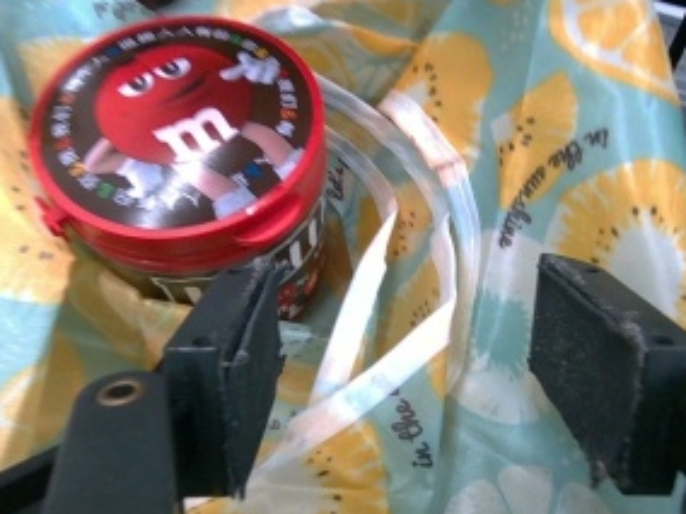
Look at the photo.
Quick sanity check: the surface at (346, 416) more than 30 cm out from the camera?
no
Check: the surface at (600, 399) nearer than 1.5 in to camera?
no
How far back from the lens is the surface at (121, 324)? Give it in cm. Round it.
12 cm
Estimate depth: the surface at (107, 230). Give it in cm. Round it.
10 cm
